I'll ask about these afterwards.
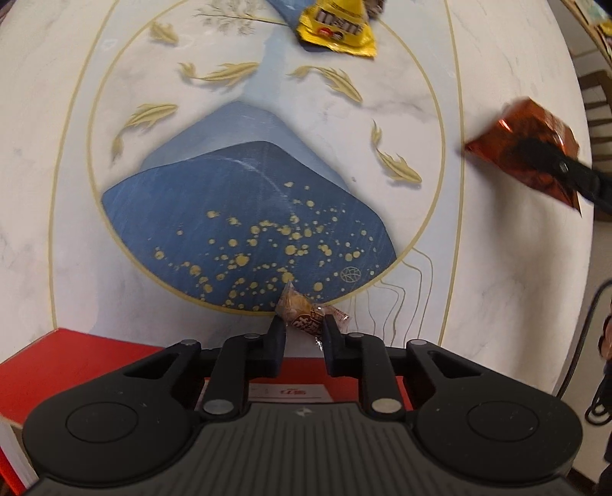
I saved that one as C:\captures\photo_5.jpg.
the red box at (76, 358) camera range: 4.6 in.
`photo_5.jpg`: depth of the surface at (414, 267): 7.4 in.
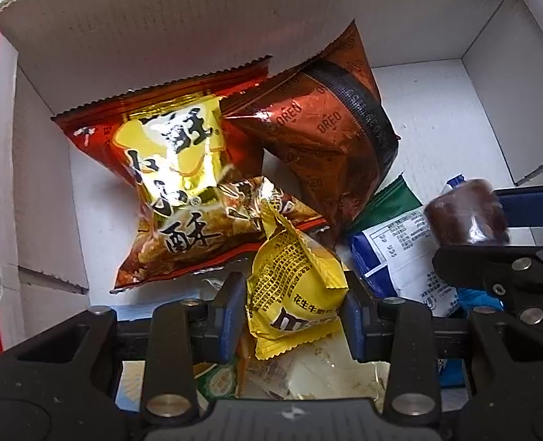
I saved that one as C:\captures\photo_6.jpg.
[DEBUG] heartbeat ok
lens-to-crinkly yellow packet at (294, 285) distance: 5.8 in.
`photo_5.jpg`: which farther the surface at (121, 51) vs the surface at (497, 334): The surface at (497, 334).
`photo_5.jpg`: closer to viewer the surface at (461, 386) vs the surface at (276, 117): The surface at (461, 386).
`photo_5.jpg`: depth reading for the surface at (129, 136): 5.6 in.
